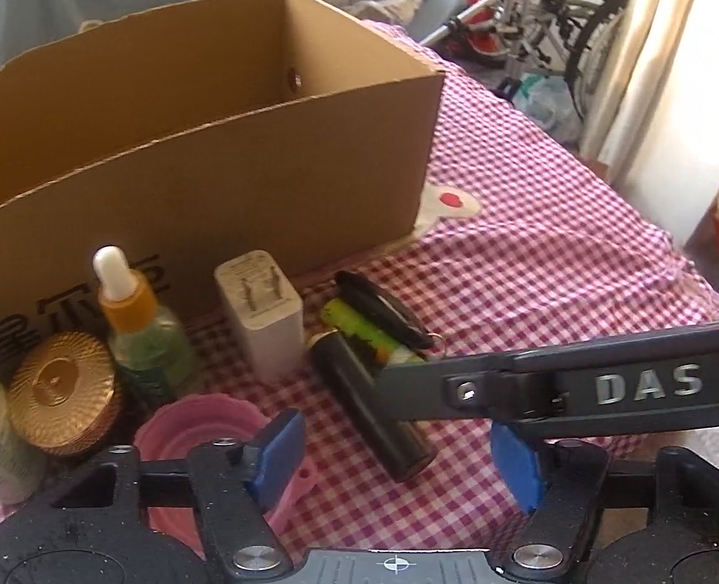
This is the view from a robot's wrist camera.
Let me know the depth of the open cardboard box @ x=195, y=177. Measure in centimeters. ~18.0 centimeters
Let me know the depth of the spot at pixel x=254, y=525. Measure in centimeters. ~7.0 centimeters
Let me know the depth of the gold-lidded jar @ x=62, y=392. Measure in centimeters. ~16.2 centimeters
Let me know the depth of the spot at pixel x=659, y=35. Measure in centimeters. ~80.9 centimeters
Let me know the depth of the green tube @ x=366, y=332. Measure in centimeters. ~22.5 centimeters
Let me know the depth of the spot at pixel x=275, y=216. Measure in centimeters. ~22.0 centimeters
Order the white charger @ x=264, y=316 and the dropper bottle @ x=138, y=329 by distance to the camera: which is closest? the dropper bottle
